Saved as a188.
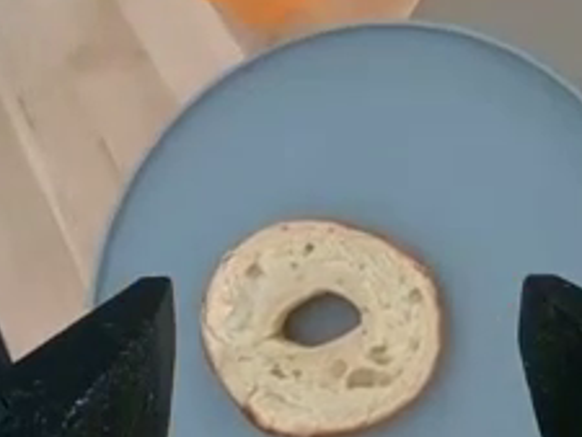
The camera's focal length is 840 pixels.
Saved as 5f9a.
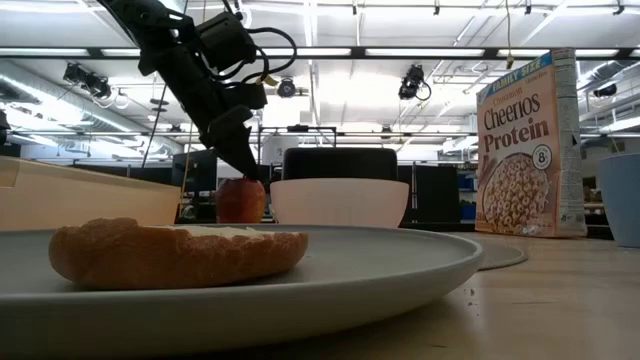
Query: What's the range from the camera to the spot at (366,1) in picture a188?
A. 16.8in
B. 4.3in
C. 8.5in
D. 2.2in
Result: A. 16.8in
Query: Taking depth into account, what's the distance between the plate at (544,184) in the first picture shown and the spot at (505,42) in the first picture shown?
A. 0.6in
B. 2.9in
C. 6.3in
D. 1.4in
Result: B. 2.9in
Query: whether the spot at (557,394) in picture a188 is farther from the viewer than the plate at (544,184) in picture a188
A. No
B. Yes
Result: A. No
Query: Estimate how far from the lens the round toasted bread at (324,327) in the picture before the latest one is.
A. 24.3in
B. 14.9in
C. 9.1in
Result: B. 14.9in
